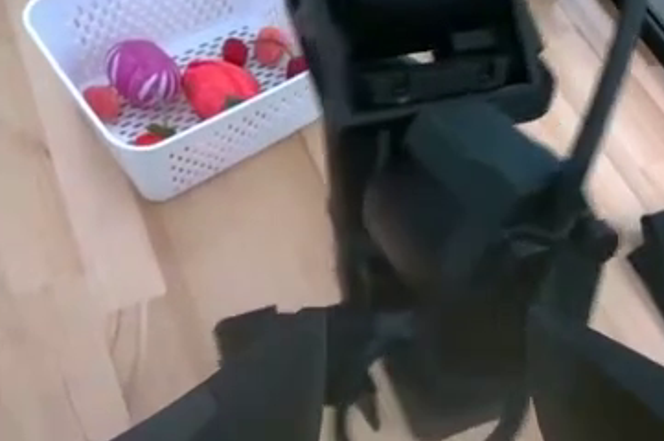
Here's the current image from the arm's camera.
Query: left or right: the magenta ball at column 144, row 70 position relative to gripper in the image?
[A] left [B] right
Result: A
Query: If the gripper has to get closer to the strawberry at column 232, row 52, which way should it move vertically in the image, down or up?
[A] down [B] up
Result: B
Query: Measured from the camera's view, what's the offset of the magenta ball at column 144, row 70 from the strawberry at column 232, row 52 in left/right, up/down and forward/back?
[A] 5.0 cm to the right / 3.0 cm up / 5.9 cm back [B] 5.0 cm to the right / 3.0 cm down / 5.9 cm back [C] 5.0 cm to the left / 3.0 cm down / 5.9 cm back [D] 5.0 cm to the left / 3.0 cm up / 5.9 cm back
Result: C
